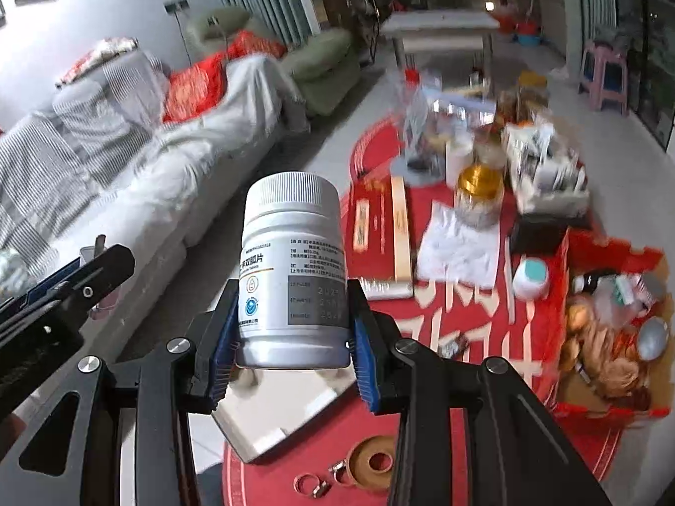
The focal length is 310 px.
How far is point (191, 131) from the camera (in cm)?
123.9
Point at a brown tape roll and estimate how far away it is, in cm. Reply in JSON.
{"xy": [369, 462], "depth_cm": 27.9}
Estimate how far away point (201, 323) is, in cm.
9.0
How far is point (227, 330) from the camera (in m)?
0.085
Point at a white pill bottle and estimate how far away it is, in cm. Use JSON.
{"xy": [291, 285], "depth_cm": 8.9}
